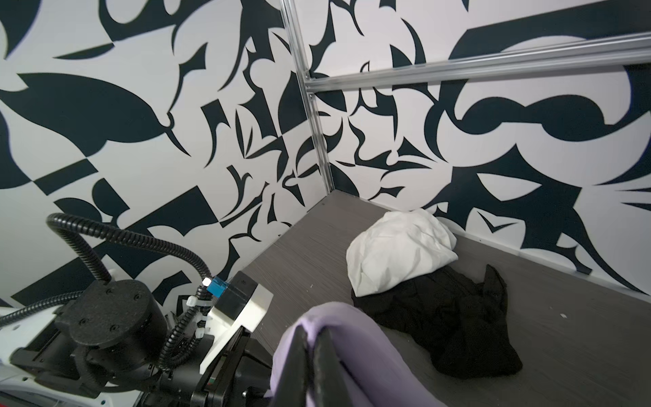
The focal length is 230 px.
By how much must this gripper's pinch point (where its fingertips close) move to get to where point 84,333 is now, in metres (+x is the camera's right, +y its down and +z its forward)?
(-0.185, 0.048, 0.092)

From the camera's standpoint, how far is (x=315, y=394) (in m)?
0.065

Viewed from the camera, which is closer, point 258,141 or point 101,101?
point 101,101

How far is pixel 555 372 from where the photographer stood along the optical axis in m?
0.386

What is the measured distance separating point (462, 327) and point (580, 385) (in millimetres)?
175

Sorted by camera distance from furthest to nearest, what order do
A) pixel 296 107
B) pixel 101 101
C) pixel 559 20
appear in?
1. pixel 296 107
2. pixel 101 101
3. pixel 559 20

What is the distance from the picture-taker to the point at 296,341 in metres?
0.081

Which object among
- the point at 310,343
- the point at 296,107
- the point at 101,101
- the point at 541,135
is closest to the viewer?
the point at 310,343

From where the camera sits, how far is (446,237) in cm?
55.9

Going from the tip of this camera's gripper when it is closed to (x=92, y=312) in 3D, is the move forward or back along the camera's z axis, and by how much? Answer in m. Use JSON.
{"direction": "forward", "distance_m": 0.105}

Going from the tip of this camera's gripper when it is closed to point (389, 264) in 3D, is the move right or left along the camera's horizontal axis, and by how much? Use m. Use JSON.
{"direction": "right", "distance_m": 0.175}

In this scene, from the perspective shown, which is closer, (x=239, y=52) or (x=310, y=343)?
(x=310, y=343)

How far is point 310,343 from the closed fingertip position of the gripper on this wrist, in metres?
0.013

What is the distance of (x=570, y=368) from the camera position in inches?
15.17

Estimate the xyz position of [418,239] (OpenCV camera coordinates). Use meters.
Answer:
(0.252, 0.075, 0.535)

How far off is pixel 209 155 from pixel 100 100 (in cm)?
25.1

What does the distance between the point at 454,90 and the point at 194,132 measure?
0.659m

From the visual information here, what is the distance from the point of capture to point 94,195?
53.2cm

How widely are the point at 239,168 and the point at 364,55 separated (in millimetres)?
483

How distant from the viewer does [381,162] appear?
0.771 metres

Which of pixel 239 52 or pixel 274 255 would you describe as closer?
pixel 239 52

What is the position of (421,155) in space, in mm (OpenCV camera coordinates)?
(318, -134, 652)

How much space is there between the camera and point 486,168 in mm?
551

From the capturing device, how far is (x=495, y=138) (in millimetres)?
505

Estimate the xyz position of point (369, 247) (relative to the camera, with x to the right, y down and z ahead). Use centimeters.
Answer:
(15.0, 10.1, 59.2)

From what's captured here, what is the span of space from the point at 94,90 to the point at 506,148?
2.946 feet

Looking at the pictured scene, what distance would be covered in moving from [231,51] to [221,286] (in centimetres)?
63.9
